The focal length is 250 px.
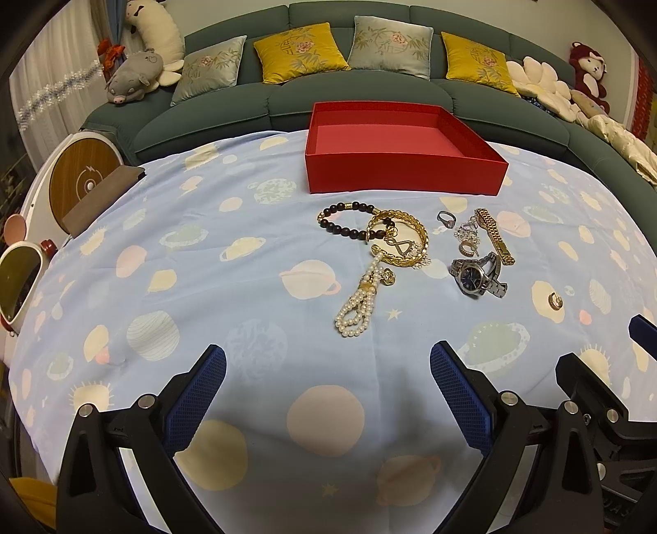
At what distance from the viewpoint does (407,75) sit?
87.7 centimetres

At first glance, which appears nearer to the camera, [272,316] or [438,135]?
[272,316]

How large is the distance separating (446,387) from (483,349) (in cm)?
8.7

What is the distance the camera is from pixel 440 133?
387 millimetres

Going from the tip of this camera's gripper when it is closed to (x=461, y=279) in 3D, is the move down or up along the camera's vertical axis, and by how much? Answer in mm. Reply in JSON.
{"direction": "up", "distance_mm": 32}

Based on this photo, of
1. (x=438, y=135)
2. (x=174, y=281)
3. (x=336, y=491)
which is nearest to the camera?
(x=336, y=491)

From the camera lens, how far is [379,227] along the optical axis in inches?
9.24

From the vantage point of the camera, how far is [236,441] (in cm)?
12.6

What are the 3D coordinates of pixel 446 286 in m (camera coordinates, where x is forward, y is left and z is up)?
(0.189, -0.093, -0.008)

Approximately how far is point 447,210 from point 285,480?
0.913 feet

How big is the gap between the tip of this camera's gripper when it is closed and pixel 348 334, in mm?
41

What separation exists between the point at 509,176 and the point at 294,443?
42.6 cm

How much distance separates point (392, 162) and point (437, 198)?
2.61 inches

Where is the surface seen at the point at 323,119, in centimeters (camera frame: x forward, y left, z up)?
(40.2, 1.2, 28.6)

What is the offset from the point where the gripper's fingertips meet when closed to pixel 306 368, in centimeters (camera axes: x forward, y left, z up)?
(2.7, 1.5, -2.5)

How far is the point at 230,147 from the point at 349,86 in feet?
2.170

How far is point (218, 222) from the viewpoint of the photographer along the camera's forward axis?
25.9 cm

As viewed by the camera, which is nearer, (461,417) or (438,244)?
(461,417)

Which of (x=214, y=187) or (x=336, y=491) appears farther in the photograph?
(x=214, y=187)

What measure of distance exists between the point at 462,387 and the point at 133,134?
143.5 centimetres

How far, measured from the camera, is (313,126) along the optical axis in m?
0.328

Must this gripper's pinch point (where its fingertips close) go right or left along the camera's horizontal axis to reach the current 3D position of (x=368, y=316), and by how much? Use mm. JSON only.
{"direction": "right", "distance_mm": 27}

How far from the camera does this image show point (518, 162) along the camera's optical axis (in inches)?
12.96

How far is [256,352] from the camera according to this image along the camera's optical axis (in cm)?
16.6

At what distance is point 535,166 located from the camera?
0.329m

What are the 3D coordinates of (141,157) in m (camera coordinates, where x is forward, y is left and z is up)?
(0.876, 0.907, 0.569)

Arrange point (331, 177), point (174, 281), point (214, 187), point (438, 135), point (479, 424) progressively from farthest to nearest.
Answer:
point (438, 135), point (214, 187), point (331, 177), point (174, 281), point (479, 424)
